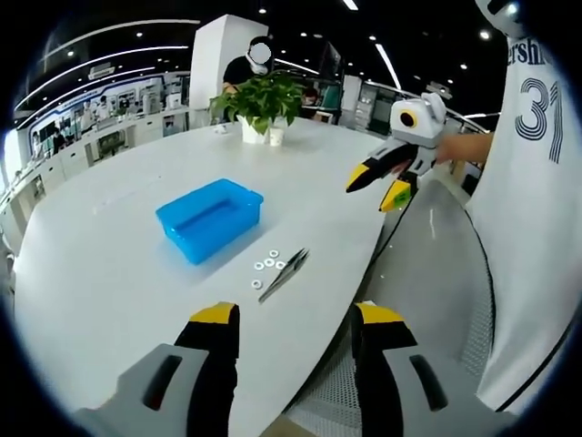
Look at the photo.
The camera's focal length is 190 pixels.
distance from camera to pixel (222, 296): 0.229 metres.
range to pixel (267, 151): 0.718 metres.
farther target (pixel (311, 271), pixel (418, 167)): Pixel (311, 271).
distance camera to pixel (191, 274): 0.245 metres.
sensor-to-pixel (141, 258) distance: 0.243 metres.
